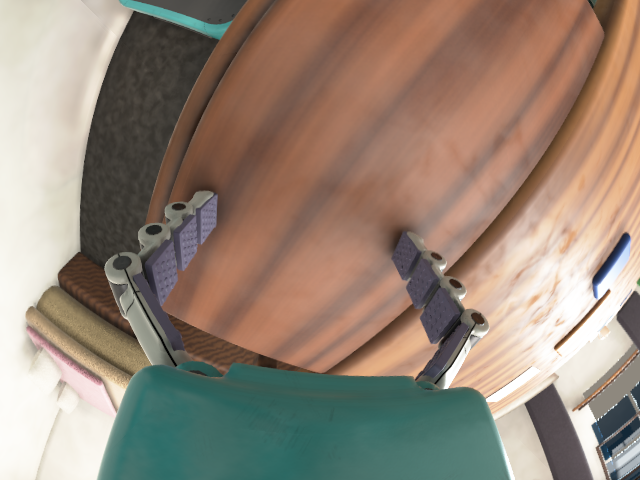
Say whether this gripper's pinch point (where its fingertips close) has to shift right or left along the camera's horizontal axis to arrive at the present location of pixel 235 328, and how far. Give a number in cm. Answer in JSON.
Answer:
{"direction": "left", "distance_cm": 7.0}

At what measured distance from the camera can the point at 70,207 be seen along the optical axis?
0.809 meters

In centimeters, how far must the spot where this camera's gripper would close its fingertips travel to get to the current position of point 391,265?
6.6

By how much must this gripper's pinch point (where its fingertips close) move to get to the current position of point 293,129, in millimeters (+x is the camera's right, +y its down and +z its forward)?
(-8, -51, -28)

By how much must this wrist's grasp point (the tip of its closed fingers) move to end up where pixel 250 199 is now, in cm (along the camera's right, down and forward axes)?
(-3.5, -1.6, -0.8)

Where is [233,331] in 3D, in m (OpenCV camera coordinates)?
(-0.079, 0.083, 0.205)

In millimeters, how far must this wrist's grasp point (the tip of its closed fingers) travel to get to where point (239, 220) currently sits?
45

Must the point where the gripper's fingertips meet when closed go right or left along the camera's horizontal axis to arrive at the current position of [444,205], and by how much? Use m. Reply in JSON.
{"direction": "right", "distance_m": 0.087}

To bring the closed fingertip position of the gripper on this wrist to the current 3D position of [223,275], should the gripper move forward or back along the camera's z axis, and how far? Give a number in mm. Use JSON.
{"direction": "forward", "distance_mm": 22}

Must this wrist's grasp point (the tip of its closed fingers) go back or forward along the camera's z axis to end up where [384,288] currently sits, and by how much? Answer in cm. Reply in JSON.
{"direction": "forward", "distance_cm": 3.3}

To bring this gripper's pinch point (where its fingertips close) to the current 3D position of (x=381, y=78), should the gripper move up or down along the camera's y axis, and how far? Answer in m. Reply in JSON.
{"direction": "up", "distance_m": 0.077}

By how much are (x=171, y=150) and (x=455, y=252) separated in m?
0.218

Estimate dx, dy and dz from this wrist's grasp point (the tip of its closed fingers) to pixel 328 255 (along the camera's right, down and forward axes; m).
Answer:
(0.012, 0.018, 0.015)

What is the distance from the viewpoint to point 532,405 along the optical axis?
185.5 centimetres

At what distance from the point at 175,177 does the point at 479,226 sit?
0.735ft

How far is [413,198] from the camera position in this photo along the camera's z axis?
144 millimetres

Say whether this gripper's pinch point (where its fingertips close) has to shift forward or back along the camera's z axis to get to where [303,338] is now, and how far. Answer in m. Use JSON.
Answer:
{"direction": "forward", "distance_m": 0.062}

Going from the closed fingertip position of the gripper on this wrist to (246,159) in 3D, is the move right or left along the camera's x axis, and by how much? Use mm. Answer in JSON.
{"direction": "left", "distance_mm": 35}

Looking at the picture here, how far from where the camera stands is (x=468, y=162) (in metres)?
0.132

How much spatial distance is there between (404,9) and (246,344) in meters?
0.283
